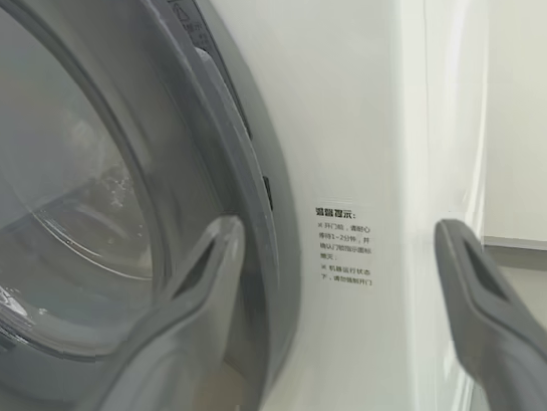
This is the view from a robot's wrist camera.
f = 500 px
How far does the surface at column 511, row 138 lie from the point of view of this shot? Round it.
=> About 80 cm.
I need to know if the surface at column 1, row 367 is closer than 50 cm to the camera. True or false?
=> true
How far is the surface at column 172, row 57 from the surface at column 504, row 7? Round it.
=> 73 cm or so.
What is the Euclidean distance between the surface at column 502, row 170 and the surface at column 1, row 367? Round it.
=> Roughly 78 cm.
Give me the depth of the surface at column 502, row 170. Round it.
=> I'd estimate 83 cm.
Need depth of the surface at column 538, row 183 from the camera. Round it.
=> 82 cm, roughly.
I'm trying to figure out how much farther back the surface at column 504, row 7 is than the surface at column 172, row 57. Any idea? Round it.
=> The surface at column 504, row 7 is 56 cm farther back.
